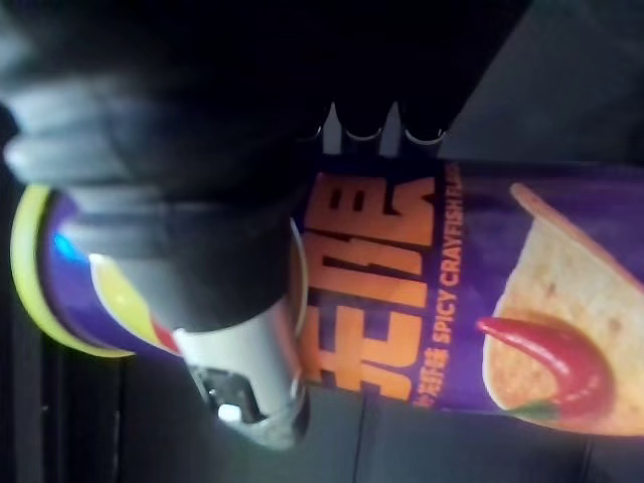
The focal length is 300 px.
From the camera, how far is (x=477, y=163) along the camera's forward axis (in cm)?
9.1

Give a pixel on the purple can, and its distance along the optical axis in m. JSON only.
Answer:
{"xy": [483, 303], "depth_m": 0.075}

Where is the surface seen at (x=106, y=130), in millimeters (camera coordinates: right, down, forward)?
(-28, -17, 42)

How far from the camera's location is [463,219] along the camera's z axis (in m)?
0.079

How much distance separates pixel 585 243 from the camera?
0.073 metres

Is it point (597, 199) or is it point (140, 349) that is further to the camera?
point (140, 349)

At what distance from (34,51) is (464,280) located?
0.287 feet

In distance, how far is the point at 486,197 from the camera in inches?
3.19

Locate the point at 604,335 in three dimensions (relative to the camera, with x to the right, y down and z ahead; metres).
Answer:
(0.067, 0.019, 0.070)

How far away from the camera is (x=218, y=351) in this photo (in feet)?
0.207

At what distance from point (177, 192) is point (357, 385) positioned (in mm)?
71

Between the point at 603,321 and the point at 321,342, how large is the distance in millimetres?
67

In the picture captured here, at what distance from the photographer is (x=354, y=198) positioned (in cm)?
8.7

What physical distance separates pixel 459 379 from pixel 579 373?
2.6 centimetres

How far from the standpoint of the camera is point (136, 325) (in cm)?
9.4

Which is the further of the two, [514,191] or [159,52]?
[514,191]

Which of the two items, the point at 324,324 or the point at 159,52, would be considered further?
the point at 324,324

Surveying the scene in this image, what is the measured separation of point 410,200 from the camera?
0.084m
